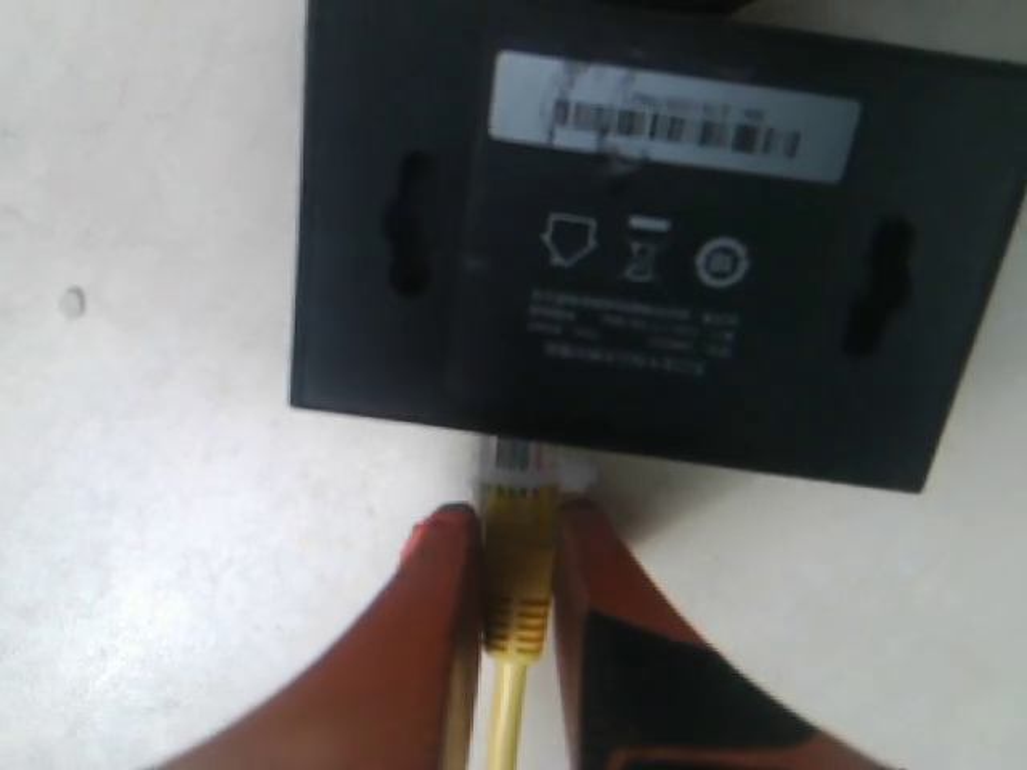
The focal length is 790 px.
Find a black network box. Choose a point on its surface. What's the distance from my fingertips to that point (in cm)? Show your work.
Where the fingertips would meet: pixel (522, 560), depth ≈ 12.0 cm
Black network box: pixel (642, 289), depth ≈ 9.3 cm
Ahead = object depth - fingertip depth = 9.3 - 12.0 = -2.7 cm
Right of the fingertips ≈ 1.4 cm
Down from the fingertips ≈ -3.9 cm
Straight-line distance = √(ahead² + right² + down²) = √((-2.7)² + 1.4² + (-3.9)²) = 4.9 cm
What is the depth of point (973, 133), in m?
0.086
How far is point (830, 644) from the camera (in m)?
0.136
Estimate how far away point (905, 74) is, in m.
0.084
